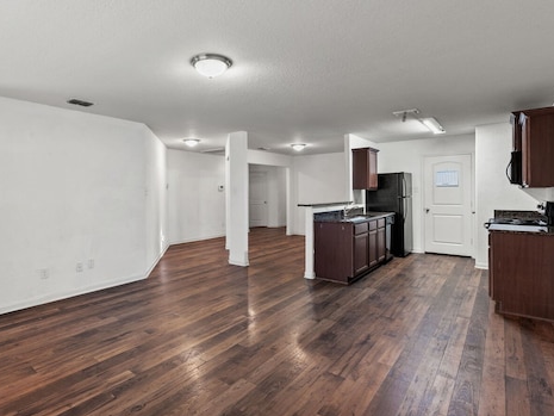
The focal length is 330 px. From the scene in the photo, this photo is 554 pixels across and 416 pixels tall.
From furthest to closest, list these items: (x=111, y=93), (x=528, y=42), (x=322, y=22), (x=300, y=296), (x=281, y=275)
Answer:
1. (x=281, y=275)
2. (x=300, y=296)
3. (x=111, y=93)
4. (x=528, y=42)
5. (x=322, y=22)

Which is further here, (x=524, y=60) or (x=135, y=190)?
(x=135, y=190)

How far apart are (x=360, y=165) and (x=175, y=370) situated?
16.5 feet

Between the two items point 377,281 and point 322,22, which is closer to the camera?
point 322,22

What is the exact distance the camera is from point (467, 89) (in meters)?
3.88

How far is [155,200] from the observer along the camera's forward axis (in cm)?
600

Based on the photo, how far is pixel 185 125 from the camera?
521cm

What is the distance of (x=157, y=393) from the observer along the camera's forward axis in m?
2.17

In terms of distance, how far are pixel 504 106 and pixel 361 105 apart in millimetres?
1900

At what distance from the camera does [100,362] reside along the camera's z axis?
2.52 meters

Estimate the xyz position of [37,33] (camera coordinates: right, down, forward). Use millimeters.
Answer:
(-1644, -1195, 2062)

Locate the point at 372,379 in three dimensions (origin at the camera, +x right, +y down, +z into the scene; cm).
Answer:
(65, 121, 250)

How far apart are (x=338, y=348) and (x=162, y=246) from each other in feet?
16.7

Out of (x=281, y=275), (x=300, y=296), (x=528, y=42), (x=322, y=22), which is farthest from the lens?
(x=281, y=275)

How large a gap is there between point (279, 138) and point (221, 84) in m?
3.62

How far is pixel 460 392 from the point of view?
240 centimetres

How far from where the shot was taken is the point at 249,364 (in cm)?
262

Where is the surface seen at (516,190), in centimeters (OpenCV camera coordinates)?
(372, -29, 575)

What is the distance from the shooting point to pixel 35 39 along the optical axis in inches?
84.4

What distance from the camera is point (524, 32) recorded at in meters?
2.51

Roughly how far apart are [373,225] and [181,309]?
3436 millimetres

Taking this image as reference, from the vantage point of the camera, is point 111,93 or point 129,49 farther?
point 111,93

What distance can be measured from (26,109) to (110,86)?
1.31 metres
